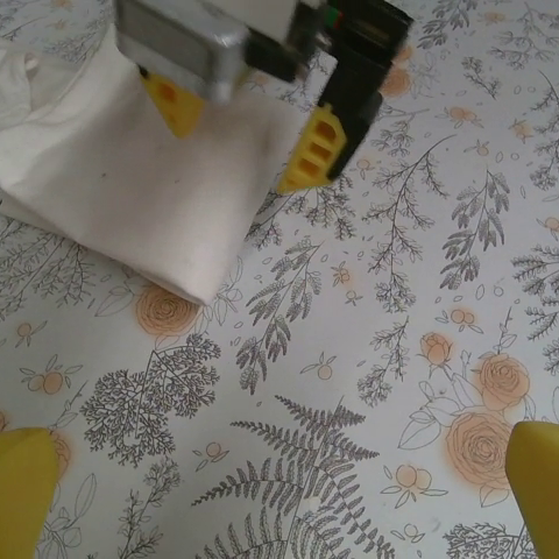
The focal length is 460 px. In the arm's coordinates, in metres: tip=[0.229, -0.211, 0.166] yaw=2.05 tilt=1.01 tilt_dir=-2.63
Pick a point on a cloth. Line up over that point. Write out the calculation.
Cloth: at (64, 148)
Where the gripper would land: (297, 511)
Error right in the picture ≈ -0.146 m
Error up in the picture ≈ 0.214 m
Picture right, in the arm's axes = (cos(yaw), sin(yaw)) = (cos(2.05), sin(2.05)) = (-0.461, 0.887)
Picture up, in the arm's axes = (-sin(yaw), cos(yaw)) = (-0.887, -0.461)
Move = error right × picture right + error up × picture up = -0.146 × (-0.461, 0.887) + 0.214 × (-0.887, -0.461) = (-0.123, -0.228) m
Goal = tip + move = (0.229, -0.211) + (-0.123, -0.228) = (0.106, -0.439) m
Distance to move = √((-0.123)² + (-0.228)²) = 0.259 m
Lined up before moving (within 0.02 m)? 0.259 ≥ 0.02, so no
